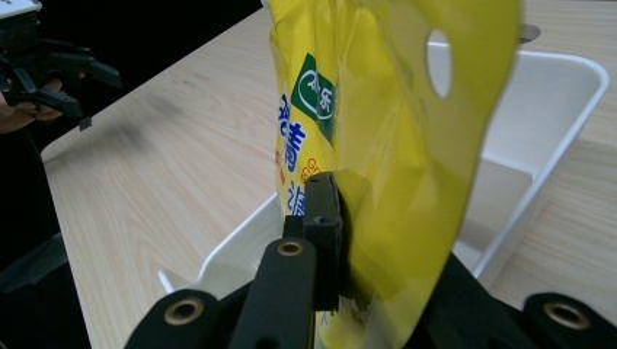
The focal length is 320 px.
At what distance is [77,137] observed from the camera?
552 millimetres

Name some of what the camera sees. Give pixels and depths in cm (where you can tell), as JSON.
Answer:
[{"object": "tray", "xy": [560, 146], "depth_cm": 13.9}, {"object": "pouch", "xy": [393, 109]}]

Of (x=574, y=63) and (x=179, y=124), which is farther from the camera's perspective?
(x=179, y=124)

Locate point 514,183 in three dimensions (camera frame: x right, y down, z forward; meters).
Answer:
(0.147, 0.007, 0.224)

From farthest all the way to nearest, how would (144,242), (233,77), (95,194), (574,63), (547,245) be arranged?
(233,77) → (95,194) → (144,242) → (547,245) → (574,63)

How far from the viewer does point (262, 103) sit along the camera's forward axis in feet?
1.399

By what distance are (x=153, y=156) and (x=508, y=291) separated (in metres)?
0.417

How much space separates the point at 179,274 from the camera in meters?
0.275

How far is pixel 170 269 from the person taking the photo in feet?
0.924

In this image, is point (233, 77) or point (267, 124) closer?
point (267, 124)

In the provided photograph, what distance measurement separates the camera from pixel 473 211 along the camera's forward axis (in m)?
0.223

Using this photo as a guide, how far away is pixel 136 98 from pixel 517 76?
612mm

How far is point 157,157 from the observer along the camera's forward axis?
1.380 feet

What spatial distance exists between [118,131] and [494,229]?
54.2 cm

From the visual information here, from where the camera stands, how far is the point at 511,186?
224mm

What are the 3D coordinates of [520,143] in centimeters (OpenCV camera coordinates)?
(14.8, -2.2, 21.9)

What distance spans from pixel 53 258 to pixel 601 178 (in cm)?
176.8

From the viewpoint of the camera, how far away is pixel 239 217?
0.298 metres
